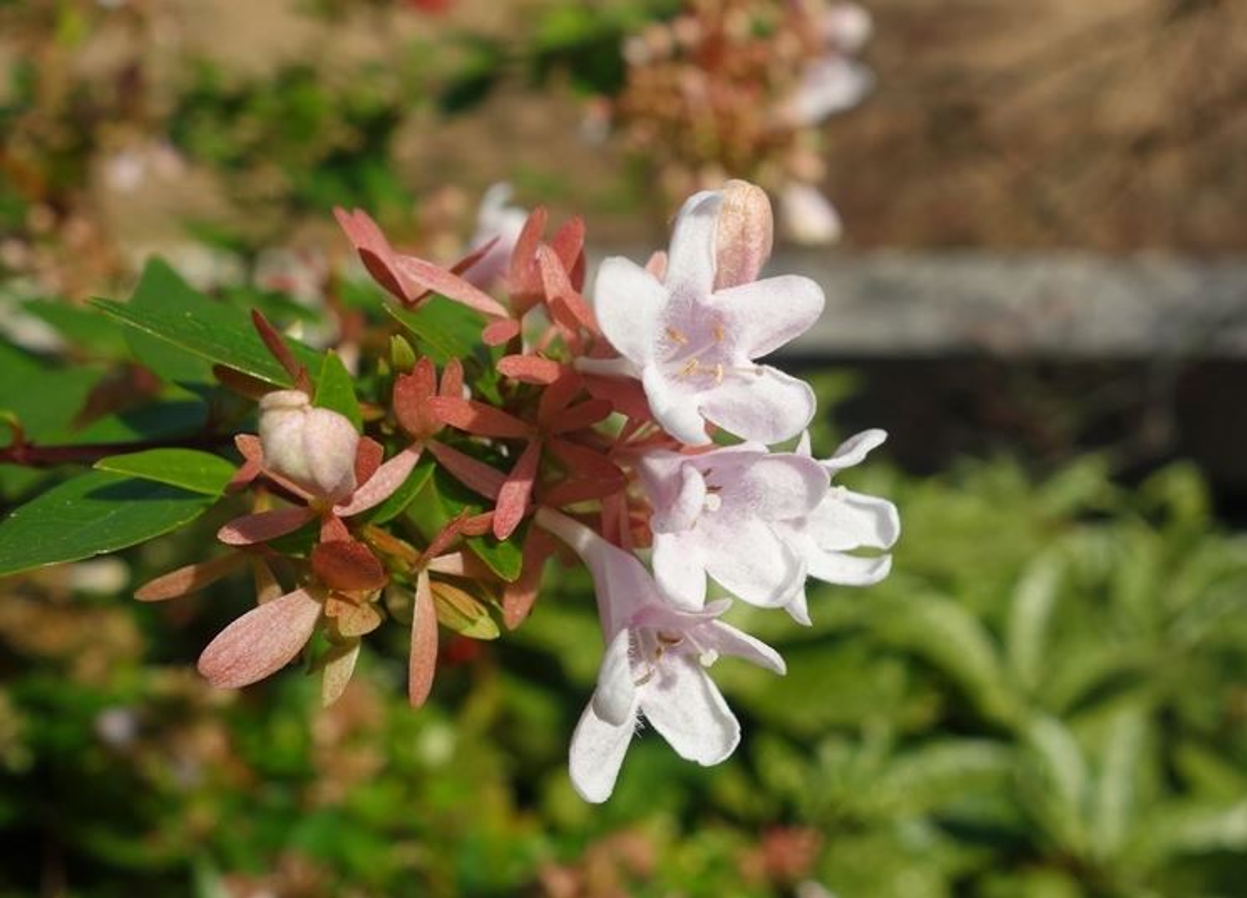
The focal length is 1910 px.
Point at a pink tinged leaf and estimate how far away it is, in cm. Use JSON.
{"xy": [422, 642], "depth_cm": 14.9}
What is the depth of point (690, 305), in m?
0.156
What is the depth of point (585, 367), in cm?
15.5
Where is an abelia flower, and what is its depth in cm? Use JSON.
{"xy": [651, 668], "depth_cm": 16.4}
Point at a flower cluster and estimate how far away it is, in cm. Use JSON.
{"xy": [554, 469], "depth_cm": 15.8}
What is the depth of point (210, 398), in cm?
17.6
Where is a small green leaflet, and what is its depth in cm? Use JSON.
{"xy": [198, 330], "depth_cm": 15.5}
